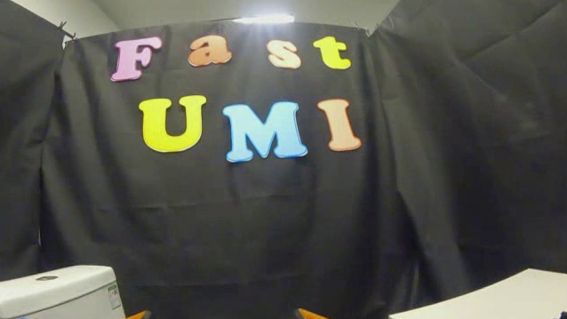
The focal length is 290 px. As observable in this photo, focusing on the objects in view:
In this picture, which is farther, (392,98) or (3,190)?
(392,98)

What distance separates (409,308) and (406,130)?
0.86m

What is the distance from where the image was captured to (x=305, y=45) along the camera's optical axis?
1.58 metres

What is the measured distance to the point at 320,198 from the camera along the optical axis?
119.4 cm

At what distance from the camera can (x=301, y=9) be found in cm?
304.1

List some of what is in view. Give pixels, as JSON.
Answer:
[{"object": "tank", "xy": [46, 308]}]

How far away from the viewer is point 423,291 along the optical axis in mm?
952

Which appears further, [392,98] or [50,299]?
[392,98]

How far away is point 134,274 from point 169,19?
347.0 centimetres

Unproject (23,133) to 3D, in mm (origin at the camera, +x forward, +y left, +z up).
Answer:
(946, 1174, 189)

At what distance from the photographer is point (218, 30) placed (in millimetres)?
1557

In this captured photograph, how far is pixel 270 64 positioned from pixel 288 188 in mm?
771

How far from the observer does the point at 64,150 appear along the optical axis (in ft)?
3.52

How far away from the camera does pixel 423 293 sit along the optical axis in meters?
0.95

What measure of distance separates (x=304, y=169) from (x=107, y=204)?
0.86 meters

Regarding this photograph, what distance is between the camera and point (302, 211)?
45.85 inches

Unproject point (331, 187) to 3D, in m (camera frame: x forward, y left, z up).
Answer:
(1.221, -0.207, -0.129)
